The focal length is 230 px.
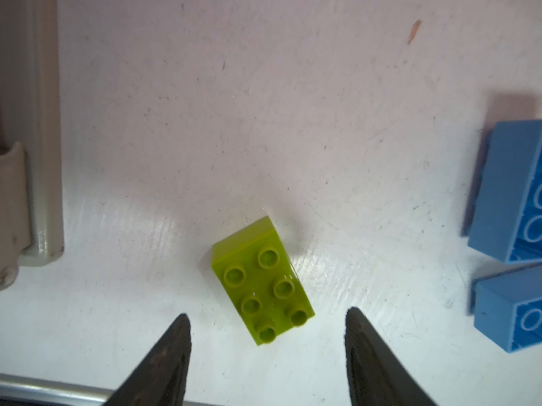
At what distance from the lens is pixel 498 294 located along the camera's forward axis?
0.137 m

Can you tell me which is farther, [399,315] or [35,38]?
[399,315]

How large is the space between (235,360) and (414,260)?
11.9 centimetres

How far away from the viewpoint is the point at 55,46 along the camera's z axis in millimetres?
81

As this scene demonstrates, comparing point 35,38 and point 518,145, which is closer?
point 35,38

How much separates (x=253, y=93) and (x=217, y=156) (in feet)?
0.100

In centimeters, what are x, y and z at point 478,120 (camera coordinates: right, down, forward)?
(10.6, -4.0, 12.4)

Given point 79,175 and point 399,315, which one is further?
point 399,315

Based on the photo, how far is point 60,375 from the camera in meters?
0.116

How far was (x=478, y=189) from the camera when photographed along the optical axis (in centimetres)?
13.5

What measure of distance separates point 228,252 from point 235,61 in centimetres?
7.6

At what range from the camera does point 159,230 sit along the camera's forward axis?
0.107 metres

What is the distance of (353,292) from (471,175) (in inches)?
3.45

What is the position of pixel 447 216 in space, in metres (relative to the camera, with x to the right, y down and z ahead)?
(0.099, 0.007, 0.136)

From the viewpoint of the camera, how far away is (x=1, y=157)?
0.072 metres

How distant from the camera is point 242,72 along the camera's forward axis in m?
0.097

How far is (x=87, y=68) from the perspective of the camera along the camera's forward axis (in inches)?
3.36

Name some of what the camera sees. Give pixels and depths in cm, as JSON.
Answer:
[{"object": "lime green lego", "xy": [262, 281], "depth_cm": 10.1}]
